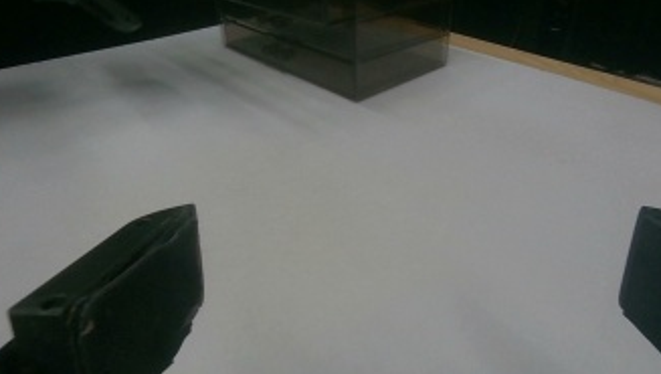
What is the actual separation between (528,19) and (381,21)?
1.384 m

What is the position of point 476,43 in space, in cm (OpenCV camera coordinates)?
(17.6, -17.2, 51.8)

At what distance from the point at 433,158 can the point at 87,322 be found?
275 millimetres

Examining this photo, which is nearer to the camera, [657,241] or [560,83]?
[657,241]

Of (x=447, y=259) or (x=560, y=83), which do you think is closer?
(x=447, y=259)

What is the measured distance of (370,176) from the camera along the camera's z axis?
29.5cm

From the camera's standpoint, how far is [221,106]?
1.311 feet

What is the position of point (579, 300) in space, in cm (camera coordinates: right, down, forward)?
(11.9, 5.4, 20.0)

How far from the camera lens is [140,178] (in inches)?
12.21

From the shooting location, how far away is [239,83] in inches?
17.39

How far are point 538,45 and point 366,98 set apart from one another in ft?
4.644

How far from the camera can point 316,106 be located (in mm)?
390

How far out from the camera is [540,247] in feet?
0.754

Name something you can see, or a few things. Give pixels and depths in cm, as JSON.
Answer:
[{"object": "box", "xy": [342, 17], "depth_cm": 36.1}]

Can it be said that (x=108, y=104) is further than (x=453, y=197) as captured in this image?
Yes

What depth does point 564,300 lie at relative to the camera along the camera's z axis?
0.657 feet

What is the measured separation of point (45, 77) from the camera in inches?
18.87

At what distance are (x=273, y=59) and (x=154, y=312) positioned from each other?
0.423 m
